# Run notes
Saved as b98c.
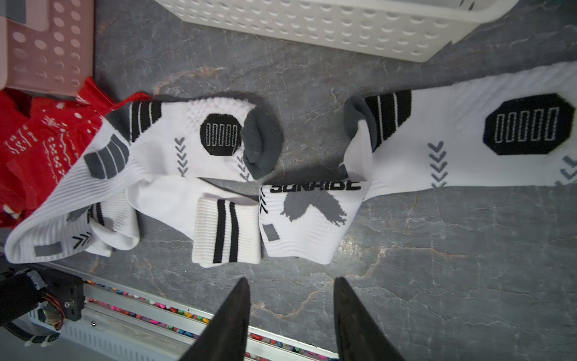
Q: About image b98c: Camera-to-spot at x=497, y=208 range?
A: 19 cm
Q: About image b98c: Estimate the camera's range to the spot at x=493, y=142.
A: 18 cm
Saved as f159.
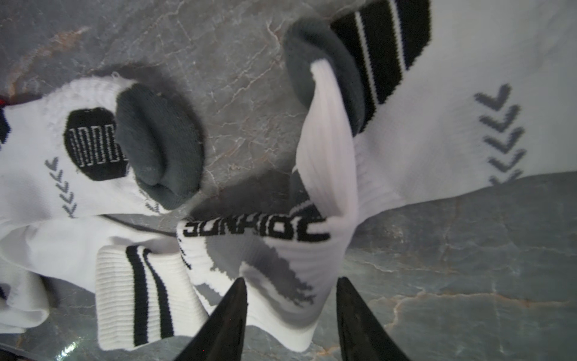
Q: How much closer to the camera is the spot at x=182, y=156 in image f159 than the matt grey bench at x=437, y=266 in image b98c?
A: 8 cm
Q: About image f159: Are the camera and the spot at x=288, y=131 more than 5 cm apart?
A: Yes
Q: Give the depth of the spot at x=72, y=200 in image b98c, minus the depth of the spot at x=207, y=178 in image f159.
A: 10 cm
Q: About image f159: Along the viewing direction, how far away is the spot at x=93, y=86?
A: 12 cm
